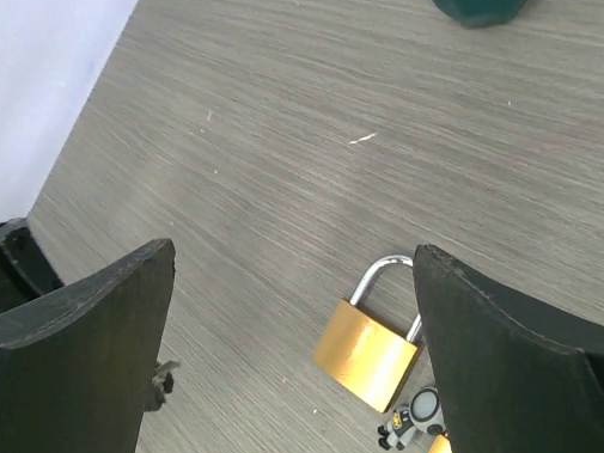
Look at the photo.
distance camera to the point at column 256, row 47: 470 mm
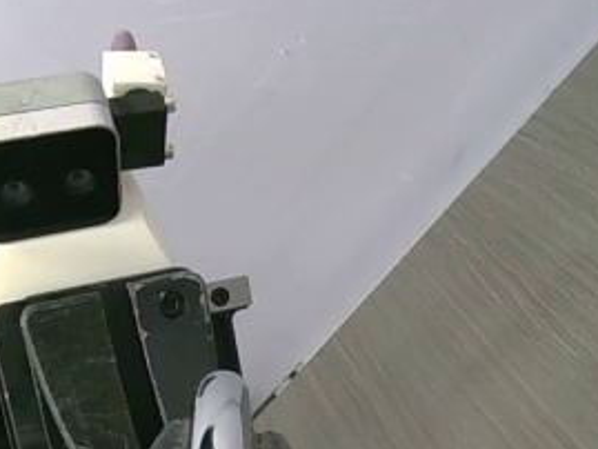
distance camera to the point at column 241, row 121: 738 mm
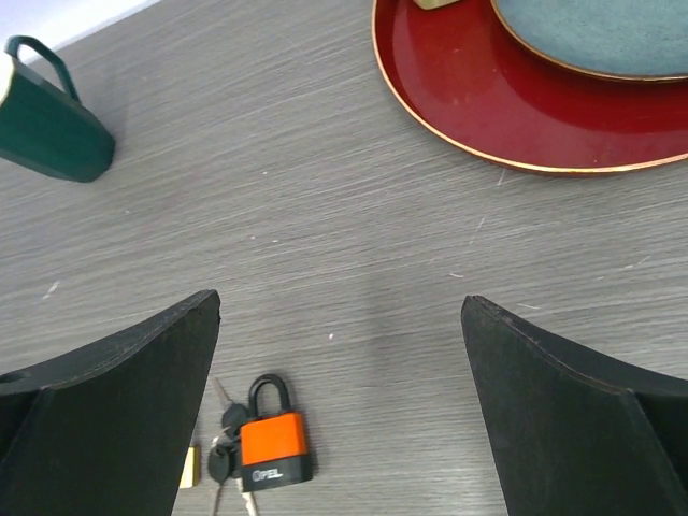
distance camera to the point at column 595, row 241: 252 mm
